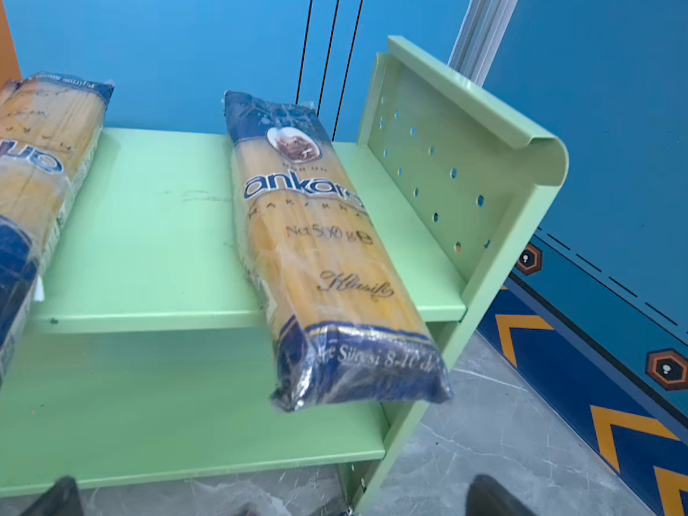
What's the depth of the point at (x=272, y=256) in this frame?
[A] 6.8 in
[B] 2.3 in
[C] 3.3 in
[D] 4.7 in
[A]
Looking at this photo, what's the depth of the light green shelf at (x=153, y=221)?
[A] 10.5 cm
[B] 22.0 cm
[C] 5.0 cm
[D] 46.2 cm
[B]
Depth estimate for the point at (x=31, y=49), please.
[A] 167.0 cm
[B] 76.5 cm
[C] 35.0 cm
[C]
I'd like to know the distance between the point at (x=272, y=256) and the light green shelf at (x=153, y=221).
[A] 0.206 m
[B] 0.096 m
[B]
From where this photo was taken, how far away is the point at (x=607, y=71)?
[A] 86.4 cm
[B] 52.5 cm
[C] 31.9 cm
[B]
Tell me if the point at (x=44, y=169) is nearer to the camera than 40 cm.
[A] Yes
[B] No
[A]
